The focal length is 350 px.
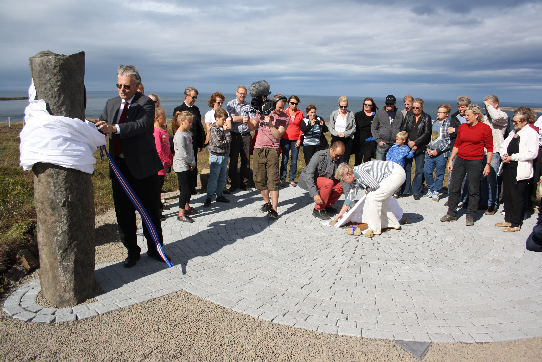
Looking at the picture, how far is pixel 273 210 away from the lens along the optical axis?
638 cm

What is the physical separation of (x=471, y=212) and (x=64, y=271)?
21.0ft

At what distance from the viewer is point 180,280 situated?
4.04m

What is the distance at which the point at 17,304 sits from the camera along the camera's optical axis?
346cm

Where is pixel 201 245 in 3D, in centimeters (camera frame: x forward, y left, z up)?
(507, 100, -93)

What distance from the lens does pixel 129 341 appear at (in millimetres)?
3037

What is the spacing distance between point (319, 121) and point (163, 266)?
5.57m

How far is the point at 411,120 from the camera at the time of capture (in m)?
8.05

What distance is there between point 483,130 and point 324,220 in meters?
3.14

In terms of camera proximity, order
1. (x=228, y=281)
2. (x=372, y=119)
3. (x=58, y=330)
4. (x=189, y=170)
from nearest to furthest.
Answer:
(x=58, y=330)
(x=228, y=281)
(x=189, y=170)
(x=372, y=119)

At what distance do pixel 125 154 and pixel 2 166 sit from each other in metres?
7.06

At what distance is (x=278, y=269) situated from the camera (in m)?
4.40

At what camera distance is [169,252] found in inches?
188

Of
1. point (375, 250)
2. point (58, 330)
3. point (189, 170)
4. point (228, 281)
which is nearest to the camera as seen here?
point (58, 330)

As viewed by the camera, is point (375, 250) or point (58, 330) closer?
point (58, 330)

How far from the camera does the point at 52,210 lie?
3.30 metres

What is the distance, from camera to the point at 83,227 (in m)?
3.47

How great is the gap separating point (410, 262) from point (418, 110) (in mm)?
4446

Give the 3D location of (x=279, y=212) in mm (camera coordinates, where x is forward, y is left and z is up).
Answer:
(6844, -171, -618)

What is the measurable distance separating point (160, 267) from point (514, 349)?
148 inches

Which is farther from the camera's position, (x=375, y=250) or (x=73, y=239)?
(x=375, y=250)

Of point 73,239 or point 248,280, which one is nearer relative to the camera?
point 73,239

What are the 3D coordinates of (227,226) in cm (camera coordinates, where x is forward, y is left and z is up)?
(590, 72, -77)
